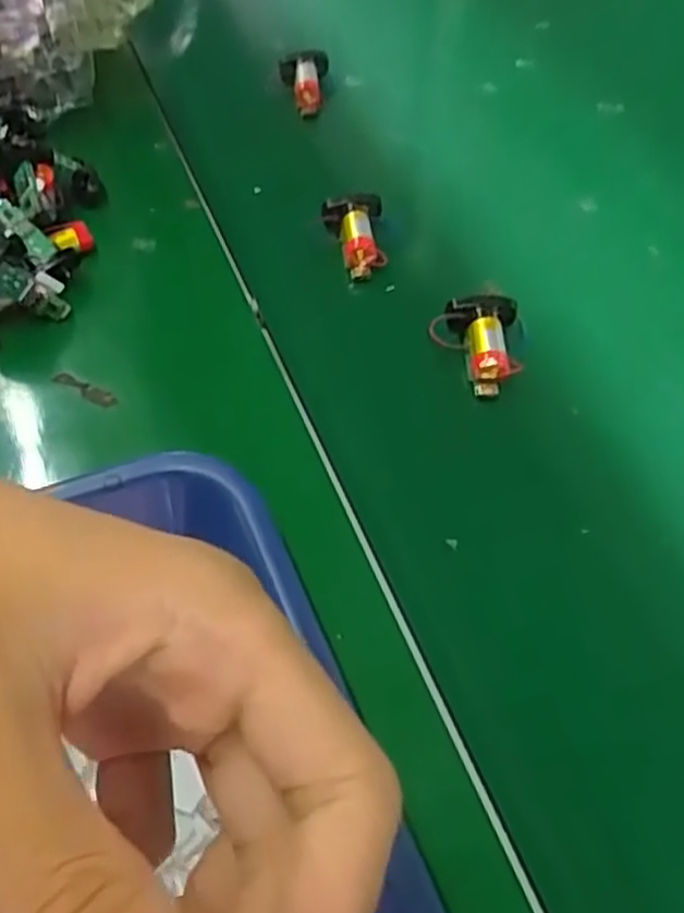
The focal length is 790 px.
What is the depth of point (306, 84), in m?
0.512
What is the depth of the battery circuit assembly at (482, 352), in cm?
37.5
